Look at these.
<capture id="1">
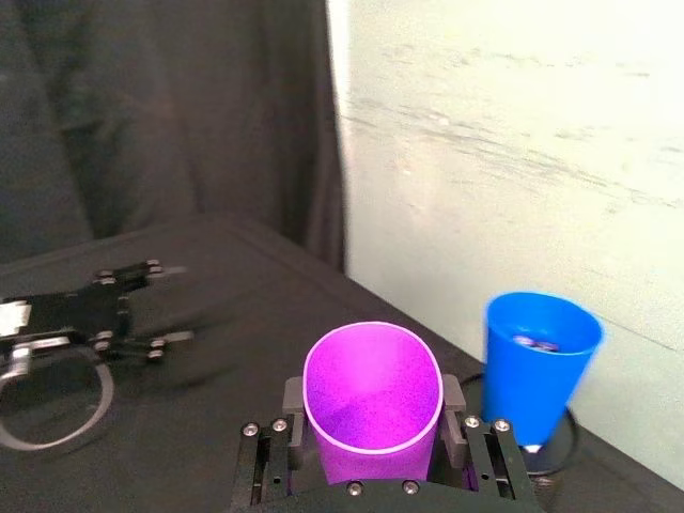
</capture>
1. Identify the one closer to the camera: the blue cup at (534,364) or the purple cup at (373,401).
purple cup
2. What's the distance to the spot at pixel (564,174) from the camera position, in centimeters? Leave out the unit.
59.9
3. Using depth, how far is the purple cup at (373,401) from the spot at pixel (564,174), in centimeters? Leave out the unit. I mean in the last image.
54.7
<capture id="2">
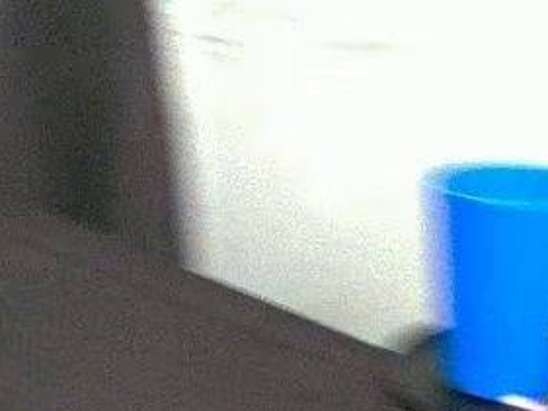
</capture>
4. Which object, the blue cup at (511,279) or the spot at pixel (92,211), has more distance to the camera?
spot at pixel (92,211)
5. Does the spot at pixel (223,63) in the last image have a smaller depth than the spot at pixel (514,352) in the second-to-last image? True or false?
false
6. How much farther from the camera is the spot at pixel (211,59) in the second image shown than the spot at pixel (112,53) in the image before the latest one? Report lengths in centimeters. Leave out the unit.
34.5
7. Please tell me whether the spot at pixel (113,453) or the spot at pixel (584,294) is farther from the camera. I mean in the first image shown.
spot at pixel (584,294)
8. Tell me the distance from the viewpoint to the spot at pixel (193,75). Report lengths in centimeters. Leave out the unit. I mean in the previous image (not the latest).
74.8
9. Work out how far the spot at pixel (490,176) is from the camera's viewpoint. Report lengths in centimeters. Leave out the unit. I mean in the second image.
31.3
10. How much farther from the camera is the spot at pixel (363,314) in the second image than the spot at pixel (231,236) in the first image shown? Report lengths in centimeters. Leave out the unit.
15.8
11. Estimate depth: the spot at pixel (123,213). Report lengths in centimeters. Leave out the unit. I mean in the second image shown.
104.0
